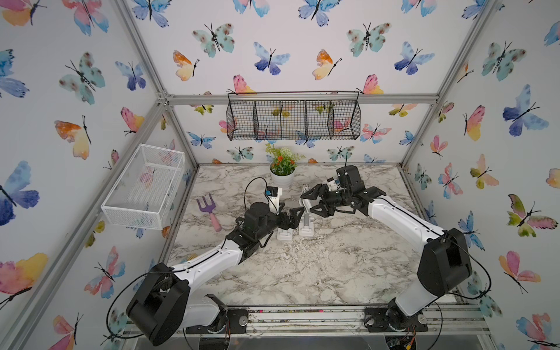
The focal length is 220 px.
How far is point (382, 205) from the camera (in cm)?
57.9
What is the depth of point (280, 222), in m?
0.727
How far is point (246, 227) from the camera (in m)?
0.641
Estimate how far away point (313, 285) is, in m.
0.837
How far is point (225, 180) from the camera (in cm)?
116.9
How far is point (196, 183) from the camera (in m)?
1.159
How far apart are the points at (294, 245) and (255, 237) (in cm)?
33.9
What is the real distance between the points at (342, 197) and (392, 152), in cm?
67.5
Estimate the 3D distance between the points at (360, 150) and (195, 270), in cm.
99.7
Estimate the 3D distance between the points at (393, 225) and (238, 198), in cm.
74.6
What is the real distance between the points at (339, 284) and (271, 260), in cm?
28.1
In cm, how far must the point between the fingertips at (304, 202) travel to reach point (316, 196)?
8.3
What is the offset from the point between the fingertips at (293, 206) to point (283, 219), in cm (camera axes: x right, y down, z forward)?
-3.5, 3.1, -9.8
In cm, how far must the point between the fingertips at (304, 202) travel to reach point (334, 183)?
13.1
